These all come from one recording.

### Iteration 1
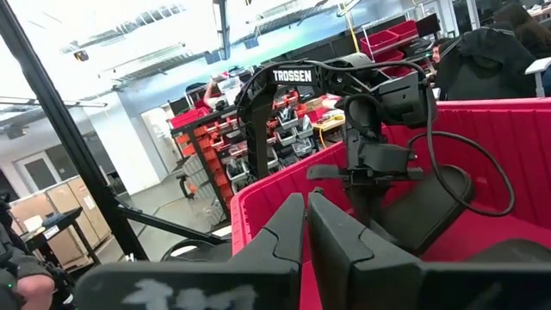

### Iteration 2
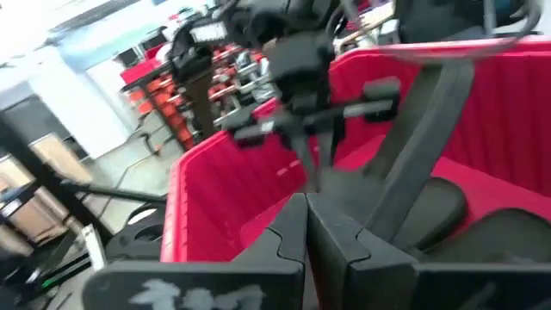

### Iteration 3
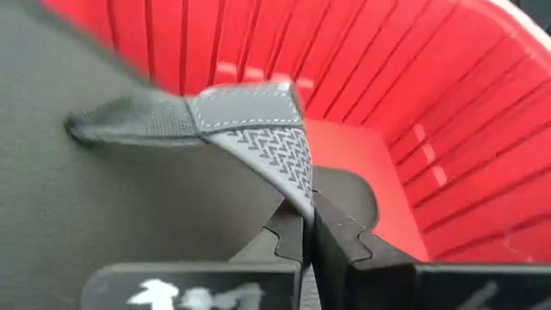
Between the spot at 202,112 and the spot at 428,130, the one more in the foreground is the spot at 202,112.
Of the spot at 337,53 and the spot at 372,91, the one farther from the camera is the spot at 372,91.
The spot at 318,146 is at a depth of 14in.
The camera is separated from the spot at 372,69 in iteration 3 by 13in.
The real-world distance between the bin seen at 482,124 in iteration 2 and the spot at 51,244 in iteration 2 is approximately 147in.
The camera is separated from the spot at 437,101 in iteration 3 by 12in.
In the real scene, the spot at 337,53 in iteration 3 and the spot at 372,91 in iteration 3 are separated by 3in, point to point.
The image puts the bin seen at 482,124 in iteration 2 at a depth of 14in.
